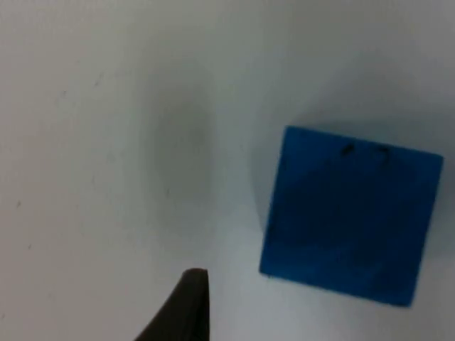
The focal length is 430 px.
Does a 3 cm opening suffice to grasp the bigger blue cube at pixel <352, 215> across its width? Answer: Nope.
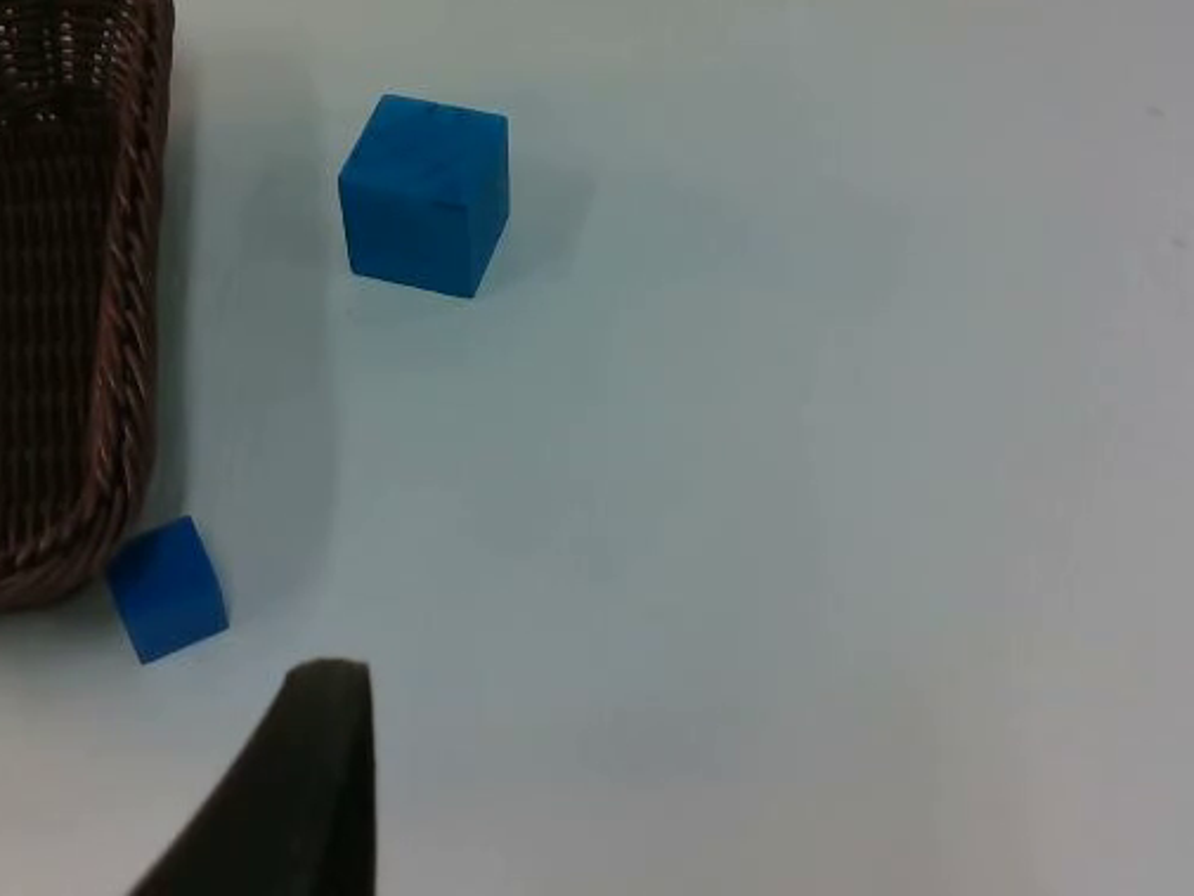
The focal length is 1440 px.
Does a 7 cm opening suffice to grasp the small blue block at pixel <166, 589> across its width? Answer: Yep.
